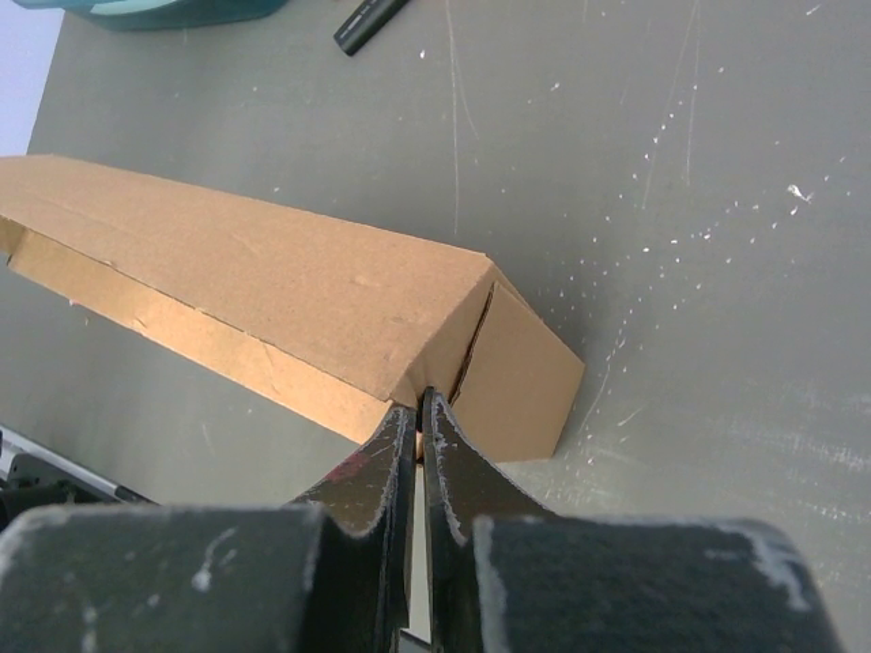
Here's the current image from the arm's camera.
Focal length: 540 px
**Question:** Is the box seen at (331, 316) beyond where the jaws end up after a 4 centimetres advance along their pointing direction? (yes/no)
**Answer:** No

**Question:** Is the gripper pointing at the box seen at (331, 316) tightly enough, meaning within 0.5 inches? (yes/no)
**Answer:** No

